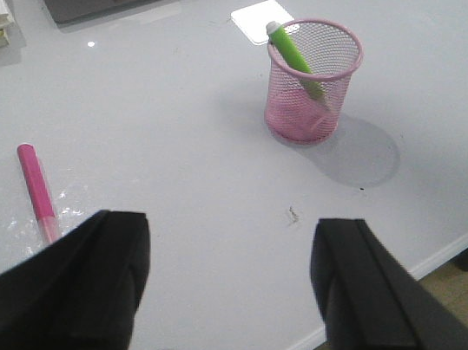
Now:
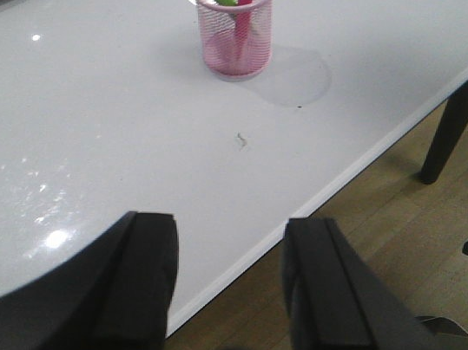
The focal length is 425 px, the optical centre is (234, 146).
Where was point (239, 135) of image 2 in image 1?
[291, 209]
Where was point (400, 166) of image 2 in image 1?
hidden
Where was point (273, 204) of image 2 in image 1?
hidden
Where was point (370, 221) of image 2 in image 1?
hidden
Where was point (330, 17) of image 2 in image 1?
[405, 94]
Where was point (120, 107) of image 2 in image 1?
[170, 154]
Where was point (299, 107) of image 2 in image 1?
[362, 190]
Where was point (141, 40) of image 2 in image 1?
[204, 85]
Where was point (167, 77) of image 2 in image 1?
[224, 129]
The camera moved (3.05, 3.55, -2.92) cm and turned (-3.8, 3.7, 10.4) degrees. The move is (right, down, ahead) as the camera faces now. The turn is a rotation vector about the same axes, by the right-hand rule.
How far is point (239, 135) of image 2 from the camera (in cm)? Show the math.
Match in image 1: (291, 209)
Lens distortion: small
Without the rotation = (291, 209) rotated by (3.8, -3.7, -10.4) degrees = (271, 172)
Disparity in y = 172 - 135 = 37 px
Pixels from centre = 172 - 146 = 26 px
Depth = (focal length × move down - pixels from centre × move ahead) / disparity = (425 × 3.55 - 26 × (-2.92)) / 37 = (1508.75 - (-75.92)) / 37 = 1584.67 / 37 = 42.8 cm
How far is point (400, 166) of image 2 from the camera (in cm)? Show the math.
Match in image 1: hidden, so can't triangulate
Estimated depth ≈ 124.1 cm
